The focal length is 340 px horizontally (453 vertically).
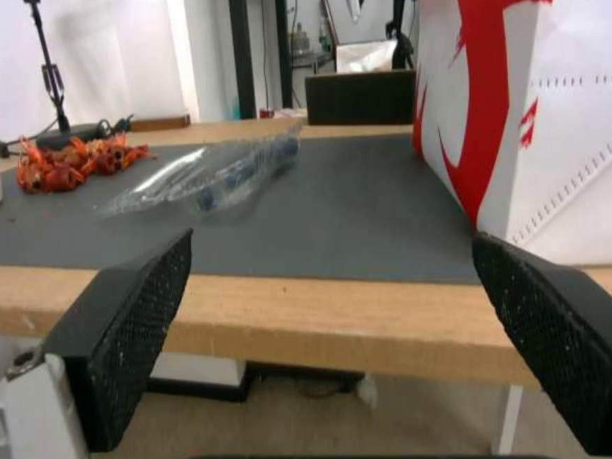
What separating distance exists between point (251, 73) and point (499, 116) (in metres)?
0.88

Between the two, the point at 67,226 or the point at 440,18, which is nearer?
the point at 440,18

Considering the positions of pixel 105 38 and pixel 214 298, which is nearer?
pixel 214 298

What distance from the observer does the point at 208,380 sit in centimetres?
122.4

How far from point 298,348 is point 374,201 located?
0.19 metres

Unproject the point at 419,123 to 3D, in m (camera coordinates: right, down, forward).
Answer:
(0.146, -0.102, 0.436)

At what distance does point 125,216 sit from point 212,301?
209 millimetres

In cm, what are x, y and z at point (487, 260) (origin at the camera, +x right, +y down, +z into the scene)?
(5.9, 0.8, 11.1)

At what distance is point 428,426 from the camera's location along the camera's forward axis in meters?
1.08

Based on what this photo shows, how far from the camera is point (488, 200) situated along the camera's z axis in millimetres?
252

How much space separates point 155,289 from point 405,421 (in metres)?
1.16

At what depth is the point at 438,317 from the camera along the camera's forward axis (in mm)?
208

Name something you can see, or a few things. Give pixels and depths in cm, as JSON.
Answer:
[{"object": "takeout bag", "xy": [524, 99], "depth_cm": 20.8}, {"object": "takeout container", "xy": [211, 172], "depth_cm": 41.8}]

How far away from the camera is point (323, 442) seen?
105.7 cm

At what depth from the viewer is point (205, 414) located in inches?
46.19

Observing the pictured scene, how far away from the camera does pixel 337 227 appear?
320mm

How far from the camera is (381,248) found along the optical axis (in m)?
0.28

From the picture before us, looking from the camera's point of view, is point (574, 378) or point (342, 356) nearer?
point (574, 378)
